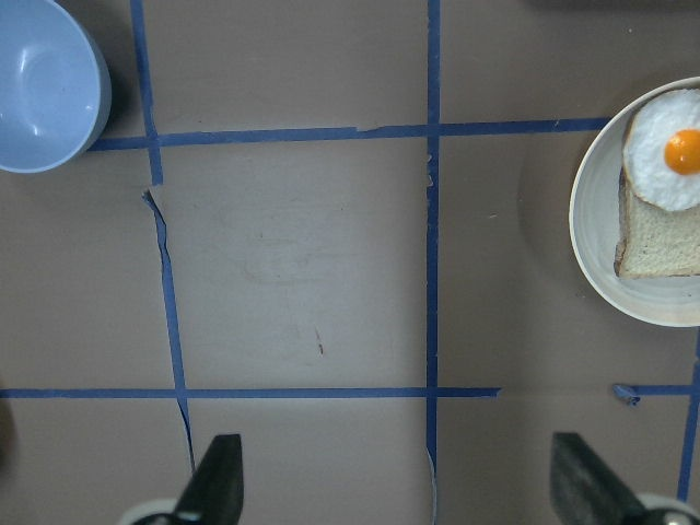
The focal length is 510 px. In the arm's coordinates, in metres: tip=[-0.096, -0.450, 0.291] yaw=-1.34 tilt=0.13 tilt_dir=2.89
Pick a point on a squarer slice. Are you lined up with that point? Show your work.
Squarer slice: pixel (661, 240)
Spot straight below the gripper: (386, 255)
Error right in the picture ≈ 0.227 m
Error up in the picture ≈ 0.018 m
Picture right, in the arm's axes = (cos(yaw), sin(yaw)) = (cos(-1.34), sin(-1.34)) = (0.229, -0.973)
Picture up, in the arm's axes = (-sin(yaw), cos(yaw)) = (0.973, 0.229)
Move = error right × picture right + error up × picture up = 0.227 × (0.229, -0.973) + 0.018 × (0.973, 0.229) = (0.069, -0.217) m
Target = tip + move = (-0.096, -0.450) + (0.069, -0.217) = (-0.027, -0.667) m
Distance to move = √(0.069² + (-0.217)²) = 0.228 m
Lined up (within 0.02 m)? 0.228 ≥ 0.02, so no
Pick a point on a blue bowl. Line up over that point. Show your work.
Blue bowl: pixel (45, 82)
Spot straight below the gripper: (386, 255)
Error right in the picture ≈ -0.294 m
Error up in the picture ≈ 0.152 m
Picture right, in the arm's axes = (cos(yaw), sin(yaw)) = (cos(-1.34), sin(-1.34)) = (0.229, -0.973)
Picture up, in the arm's axes = (-sin(yaw), cos(yaw)) = (0.973, 0.229)
Move = error right × picture right + error up × picture up = -0.294 × (0.229, -0.973) + 0.152 × (0.973, 0.229) = (0.081, 0.321) m
Target = tip + move = (-0.096, -0.450) + (0.081, 0.321) = (-0.015, -0.129) m
Distance to move = √(0.081² + 0.321²) = 0.331 m
Lined up to begin with (within 0.02 m)? 0.331 ≥ 0.02, so no
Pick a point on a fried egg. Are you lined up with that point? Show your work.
Fried egg: pixel (667, 159)
Spot straight below the gripper: (386, 255)
Error right in the picture ≈ 0.218 m
Error up in the picture ≈ 0.084 m
Picture right, in the arm's axes = (cos(yaw), sin(yaw)) = (cos(-1.34), sin(-1.34)) = (0.229, -0.973)
Picture up, in the arm's axes = (-sin(yaw), cos(yaw)) = (0.973, 0.229)
Move = error right × picture right + error up × picture up = 0.218 × (0.229, -0.973) + 0.084 × (0.973, 0.229) = (0.132, -0.193) m
Target = tip + move = (-0.096, -0.450) + (0.132, -0.193) = (0.036, -0.643) m
Distance to move = √(0.132² + (-0.193)²) = 0.234 m
Lined up (within 0.02 m)? 0.234 ≥ 0.02, so no
